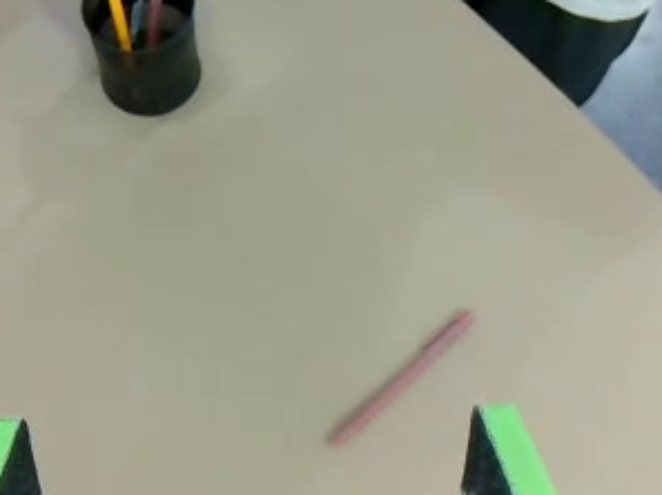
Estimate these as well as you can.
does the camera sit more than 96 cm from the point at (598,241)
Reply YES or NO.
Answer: NO
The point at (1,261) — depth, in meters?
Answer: 0.575
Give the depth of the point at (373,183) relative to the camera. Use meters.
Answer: 0.624
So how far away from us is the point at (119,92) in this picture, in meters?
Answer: 0.598
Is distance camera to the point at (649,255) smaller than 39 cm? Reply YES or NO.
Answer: NO
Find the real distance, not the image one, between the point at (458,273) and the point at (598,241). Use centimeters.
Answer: 12.2
